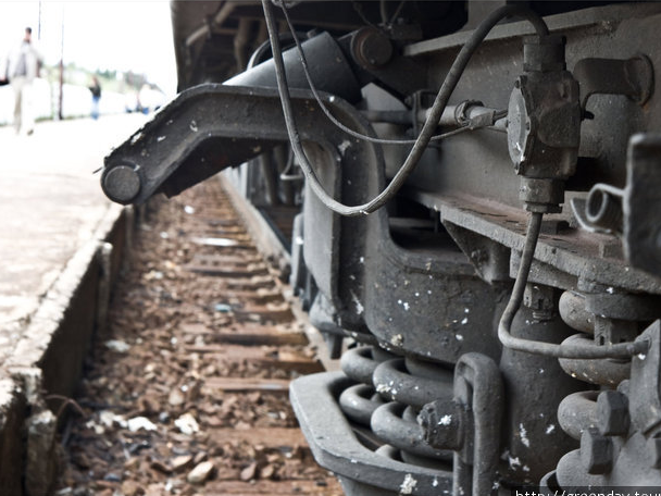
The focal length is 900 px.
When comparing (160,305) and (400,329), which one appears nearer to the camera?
(400,329)

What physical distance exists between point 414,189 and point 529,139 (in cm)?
131

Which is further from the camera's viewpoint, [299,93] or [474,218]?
[299,93]

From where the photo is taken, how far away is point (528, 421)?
85.4 inches

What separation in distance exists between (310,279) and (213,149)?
1.51 meters

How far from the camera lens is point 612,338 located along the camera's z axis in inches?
59.8

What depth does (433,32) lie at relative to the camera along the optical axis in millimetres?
2988

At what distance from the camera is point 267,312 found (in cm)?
645

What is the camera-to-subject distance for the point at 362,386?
310 cm

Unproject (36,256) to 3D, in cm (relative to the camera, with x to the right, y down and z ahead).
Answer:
(-196, 5, 602)

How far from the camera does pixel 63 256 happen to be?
607cm

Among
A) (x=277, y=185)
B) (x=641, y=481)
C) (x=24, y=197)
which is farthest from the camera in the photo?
(x=24, y=197)

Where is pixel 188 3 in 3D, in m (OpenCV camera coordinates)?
(-1.05, -1.81, 6.67)

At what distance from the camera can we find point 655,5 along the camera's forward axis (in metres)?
1.61

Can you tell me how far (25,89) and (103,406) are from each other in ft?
41.3

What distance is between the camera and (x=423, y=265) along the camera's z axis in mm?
2378

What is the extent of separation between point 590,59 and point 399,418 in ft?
4.61

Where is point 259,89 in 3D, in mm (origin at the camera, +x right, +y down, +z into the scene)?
(-193, -428, 2437)

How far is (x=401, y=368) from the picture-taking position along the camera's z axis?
2.81 m

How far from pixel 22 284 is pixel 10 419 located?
6.90 feet

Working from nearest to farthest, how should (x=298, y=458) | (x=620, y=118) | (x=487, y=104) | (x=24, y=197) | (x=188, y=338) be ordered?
(x=620, y=118), (x=487, y=104), (x=298, y=458), (x=188, y=338), (x=24, y=197)

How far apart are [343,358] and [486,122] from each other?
4.87ft

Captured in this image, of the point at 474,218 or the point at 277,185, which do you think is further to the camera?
the point at 277,185
